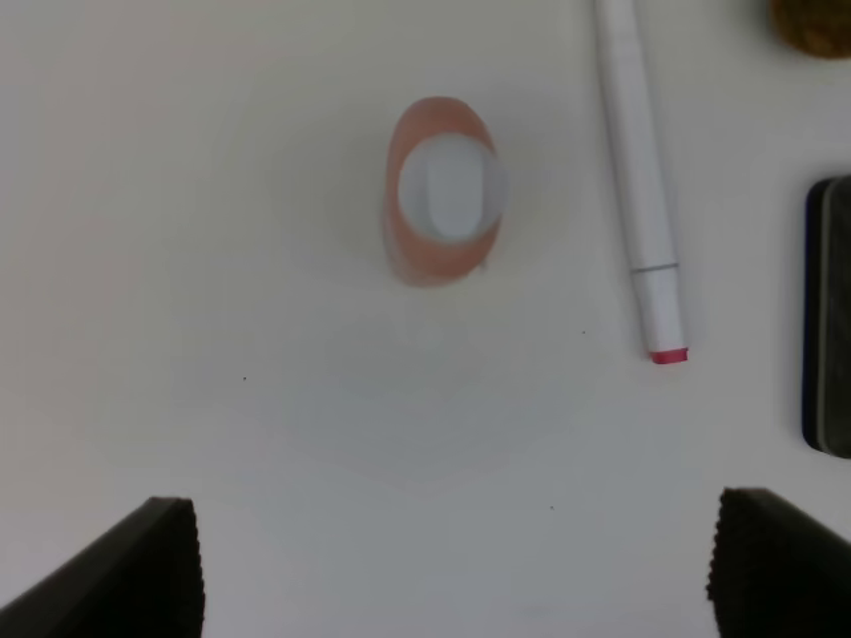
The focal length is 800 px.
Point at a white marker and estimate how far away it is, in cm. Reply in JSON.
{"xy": [654, 265], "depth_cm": 31.8}
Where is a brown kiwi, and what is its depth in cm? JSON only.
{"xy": [814, 25], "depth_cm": 30.0}
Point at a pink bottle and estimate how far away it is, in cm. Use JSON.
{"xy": [447, 192], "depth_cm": 20.6}
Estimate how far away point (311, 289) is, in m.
0.316
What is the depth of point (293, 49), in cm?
31.2
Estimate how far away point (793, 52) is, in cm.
32.8
